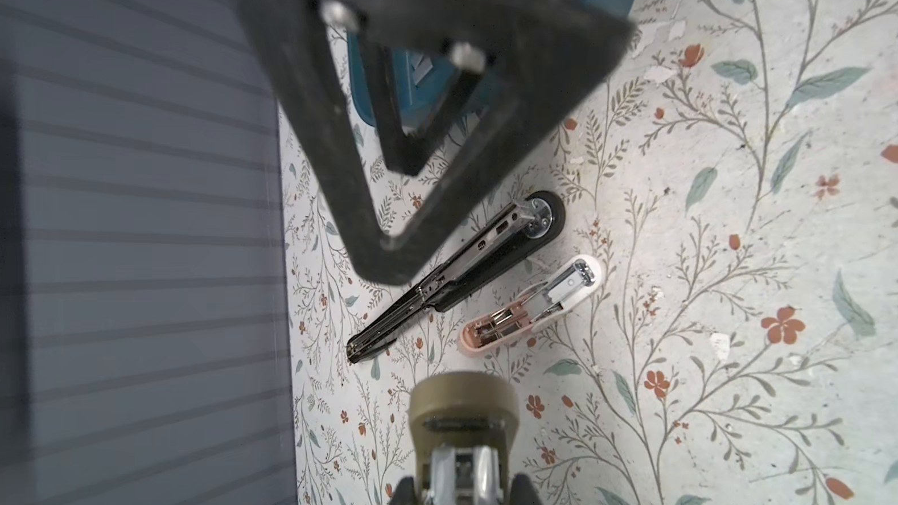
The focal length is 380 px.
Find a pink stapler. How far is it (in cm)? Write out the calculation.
Location: (530, 310)
Edges: (465, 351), (602, 264)
Apparent span = √((602 - 465)² + (351 - 264)²) = 162 px
True span ≈ 11.0 cm
Distance = focal length · true span / apparent span = 380 · 11.0 / 162 = 25.8 cm
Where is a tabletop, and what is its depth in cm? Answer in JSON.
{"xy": [803, 232], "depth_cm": 19.9}
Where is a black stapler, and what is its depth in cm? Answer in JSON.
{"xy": [460, 273], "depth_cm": 32.4}
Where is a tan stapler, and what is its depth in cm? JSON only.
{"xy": [462, 410], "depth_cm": 8.5}
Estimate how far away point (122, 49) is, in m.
0.49
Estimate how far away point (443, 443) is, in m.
0.09
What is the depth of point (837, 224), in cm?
19.1
